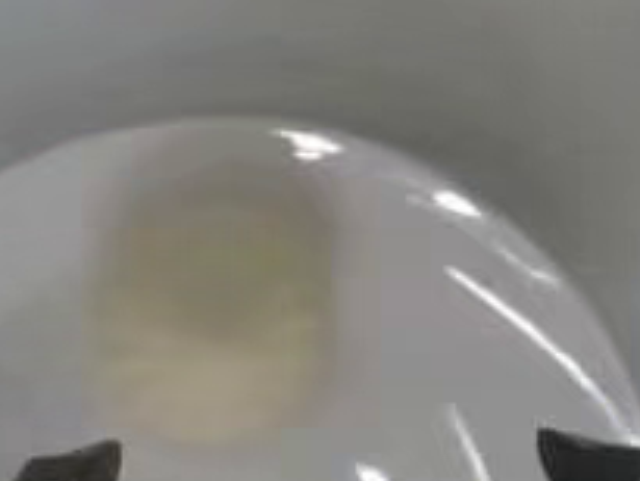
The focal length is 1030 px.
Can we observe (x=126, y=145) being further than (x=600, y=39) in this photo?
No

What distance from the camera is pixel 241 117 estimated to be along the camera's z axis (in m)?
0.36

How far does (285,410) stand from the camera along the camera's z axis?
0.36 metres

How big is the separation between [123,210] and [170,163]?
2.2cm

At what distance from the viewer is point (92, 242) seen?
1.109 ft

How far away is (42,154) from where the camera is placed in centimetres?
32.5

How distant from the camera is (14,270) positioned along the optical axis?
1.091ft

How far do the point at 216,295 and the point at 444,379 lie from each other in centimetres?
8.7

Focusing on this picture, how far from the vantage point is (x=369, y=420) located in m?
0.37

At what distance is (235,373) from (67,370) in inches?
2.25

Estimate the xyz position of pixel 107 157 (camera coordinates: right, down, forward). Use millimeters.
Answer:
(-69, -27, 331)

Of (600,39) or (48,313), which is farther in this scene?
(600,39)

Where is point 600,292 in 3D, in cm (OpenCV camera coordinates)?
(10.5, 1.9, 39.0)

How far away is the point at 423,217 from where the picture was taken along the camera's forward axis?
355 millimetres

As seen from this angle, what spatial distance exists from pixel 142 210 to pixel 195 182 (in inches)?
0.78

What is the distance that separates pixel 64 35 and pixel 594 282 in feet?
0.70

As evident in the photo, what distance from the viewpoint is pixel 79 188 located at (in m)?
0.33

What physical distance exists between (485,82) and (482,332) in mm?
92

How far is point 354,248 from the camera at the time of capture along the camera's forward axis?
1.171ft

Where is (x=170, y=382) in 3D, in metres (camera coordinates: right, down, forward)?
(-0.052, 0.049, 0.352)
